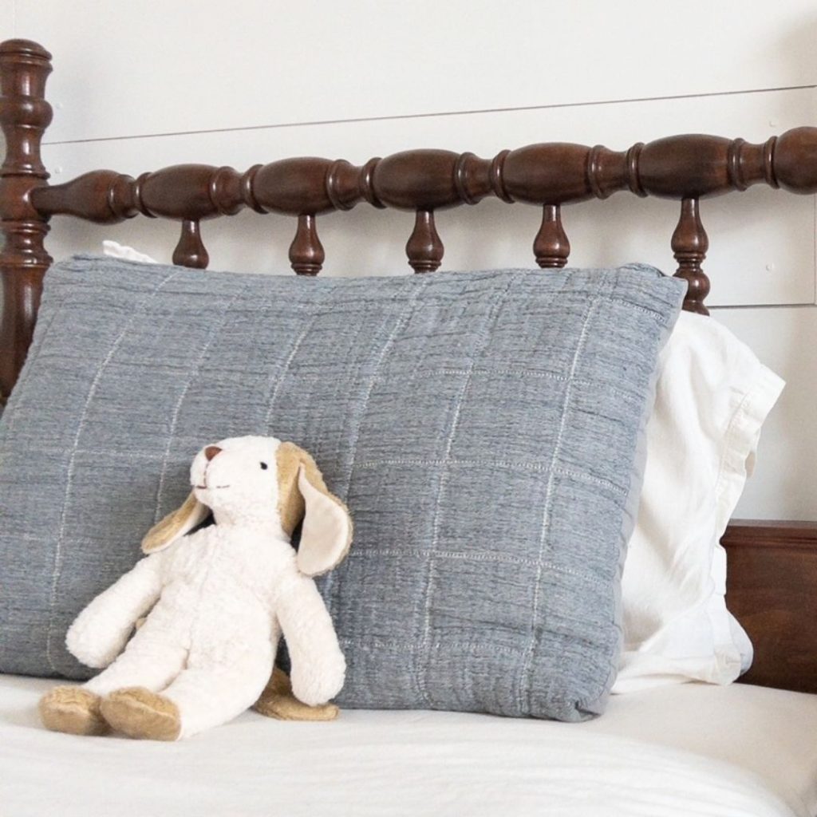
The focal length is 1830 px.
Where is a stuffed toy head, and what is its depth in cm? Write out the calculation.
Pixel: (262, 500)
Opposite edges: (191, 485), (349, 518)
Span in the image = sqrt((349 - 191)^2 + (518 - 485)^2) = 161 px
Physical span ≈ 15.8 cm
Distance = focal length * physical span / span in the image = 1830 * 15.8 / 161 = 179.6 cm
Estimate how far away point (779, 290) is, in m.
2.155
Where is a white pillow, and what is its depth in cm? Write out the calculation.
Pixel: (681, 506)
Opposite edges: (681, 314), (711, 682)
Span in the image = sqrt((711 - 681)^2 + (682 - 314)^2) = 369 px
Physical span ≈ 39.3 cm
Distance = focal length * physical span / span in the image = 1830 * 39.3 / 369 = 194.9 cm
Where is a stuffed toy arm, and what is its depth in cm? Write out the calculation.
Pixel: (310, 643)
Opposite edges: (297, 581), (324, 702)
Span in the image = sqrt((324 - 297)^2 + (702 - 581)^2) = 124 px
Physical span ≈ 11.7 cm
Distance = focal length * physical span / span in the image = 1830 * 11.7 / 124 = 172.7 cm
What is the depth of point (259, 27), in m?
2.433
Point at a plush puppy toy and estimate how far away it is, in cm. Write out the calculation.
Pixel: (214, 604)
Opposite edges: (96, 734), (319, 474)
Span in the image = sqrt((319 - 96)^2 + (734 - 474)^2) = 343 px
Physical span ≈ 33.1 cm
Distance = focal length * physical span / span in the image = 1830 * 33.1 / 343 = 176.6 cm
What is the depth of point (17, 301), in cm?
242.2
